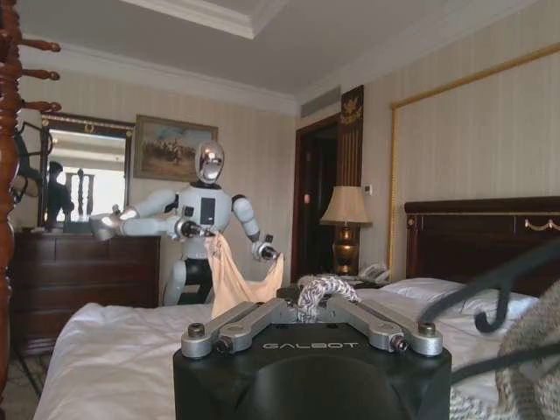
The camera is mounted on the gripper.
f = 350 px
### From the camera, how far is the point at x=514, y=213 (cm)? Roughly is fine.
Roughly 187 centimetres.

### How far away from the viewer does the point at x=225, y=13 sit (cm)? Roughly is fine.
Roughly 266 centimetres.

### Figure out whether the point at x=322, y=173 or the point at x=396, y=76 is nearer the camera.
The point at x=396, y=76.

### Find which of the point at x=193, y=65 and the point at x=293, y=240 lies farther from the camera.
The point at x=293, y=240.

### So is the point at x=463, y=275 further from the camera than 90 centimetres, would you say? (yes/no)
Yes.

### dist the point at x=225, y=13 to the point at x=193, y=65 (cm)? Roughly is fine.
Roughly 80 centimetres.

